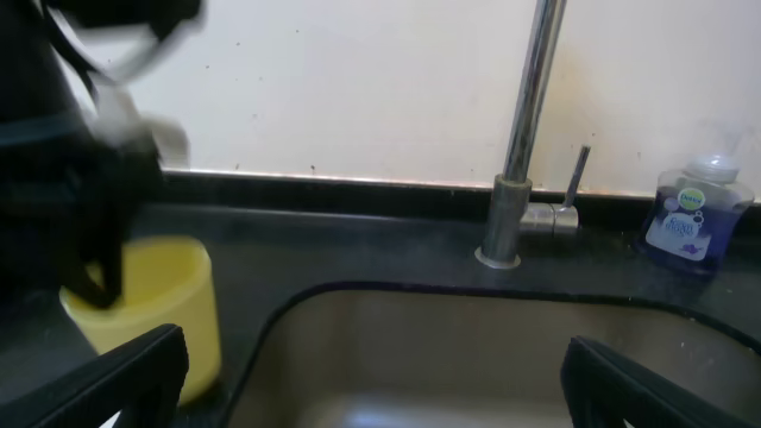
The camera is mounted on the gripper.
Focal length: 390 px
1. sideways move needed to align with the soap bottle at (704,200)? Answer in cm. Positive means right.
+30.2
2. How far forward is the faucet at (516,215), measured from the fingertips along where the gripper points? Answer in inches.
10.1
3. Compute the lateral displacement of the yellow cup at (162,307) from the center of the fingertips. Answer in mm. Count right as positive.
-126
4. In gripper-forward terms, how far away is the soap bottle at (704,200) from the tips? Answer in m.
0.278
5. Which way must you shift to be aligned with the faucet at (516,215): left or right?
right
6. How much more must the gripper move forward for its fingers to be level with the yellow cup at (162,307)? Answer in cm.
7.6
